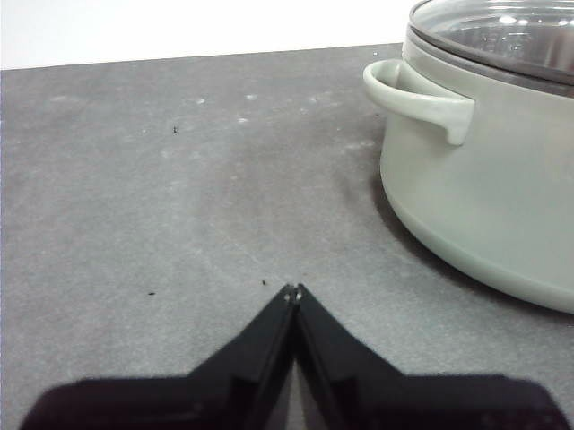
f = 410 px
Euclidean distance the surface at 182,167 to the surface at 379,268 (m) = 0.22
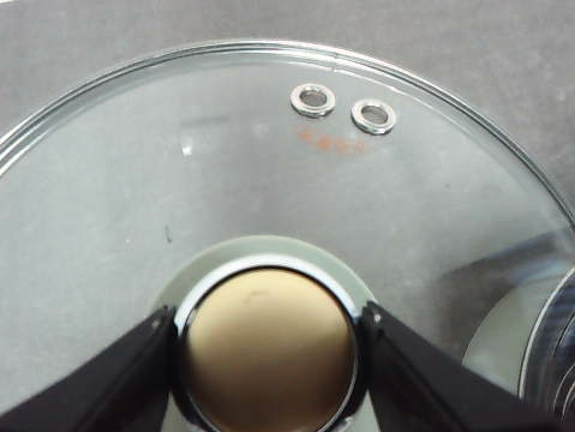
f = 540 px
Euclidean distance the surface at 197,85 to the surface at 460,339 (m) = 0.31
